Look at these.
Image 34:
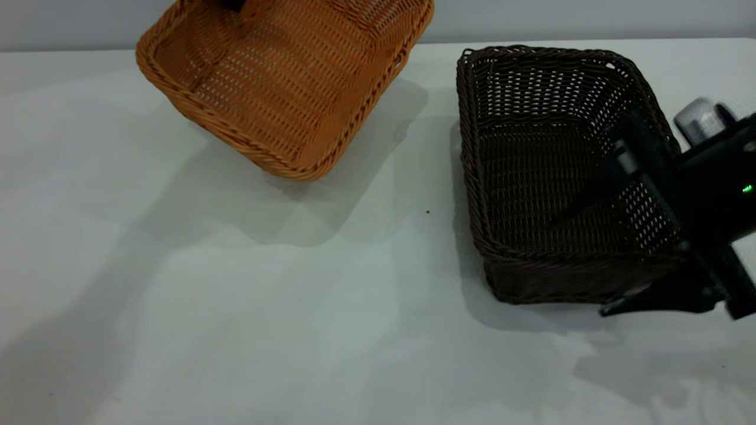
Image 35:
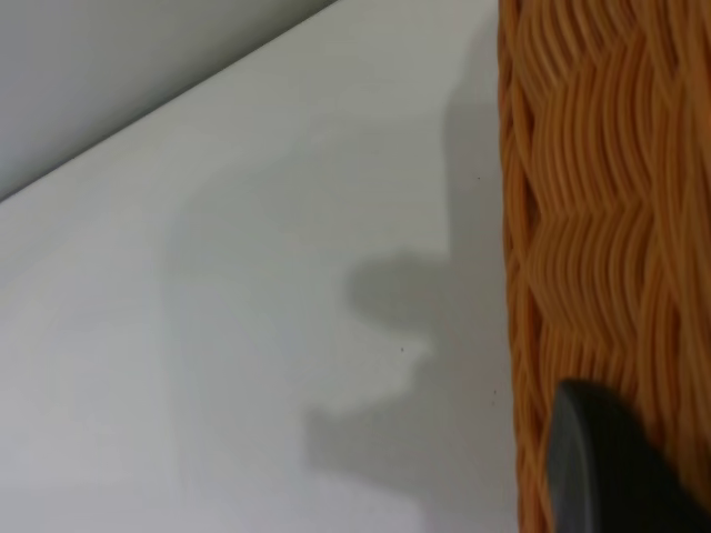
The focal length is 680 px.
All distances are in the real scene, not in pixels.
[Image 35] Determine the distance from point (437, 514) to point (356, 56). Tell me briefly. Close to 21.5 cm.
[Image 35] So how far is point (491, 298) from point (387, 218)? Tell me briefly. Looks like 6.0 cm.
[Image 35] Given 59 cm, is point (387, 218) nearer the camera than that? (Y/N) Y
